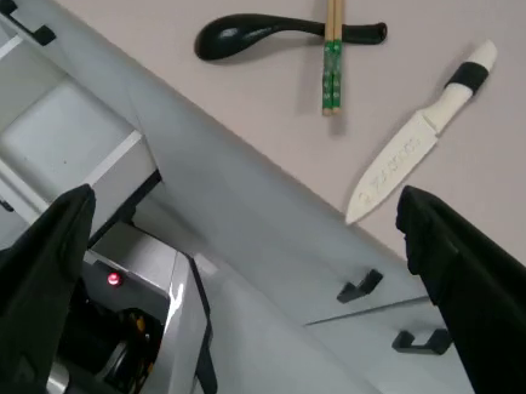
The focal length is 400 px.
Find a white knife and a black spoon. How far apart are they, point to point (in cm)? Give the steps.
White knife: pixel (410, 146), depth ≈ 30.7 cm
Black spoon: pixel (232, 32), depth ≈ 32.0 cm
Gap in the image plane ≈ 16.8 cm
Depth gap = 32.0 - 30.7 = 1.3 cm
Distance = √(gap in the image plane² + depth gap²) = √(16.8² + 1.3²) = 16.9 cm
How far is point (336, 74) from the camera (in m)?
0.300
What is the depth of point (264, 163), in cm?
32.2
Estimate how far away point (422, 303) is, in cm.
32.5
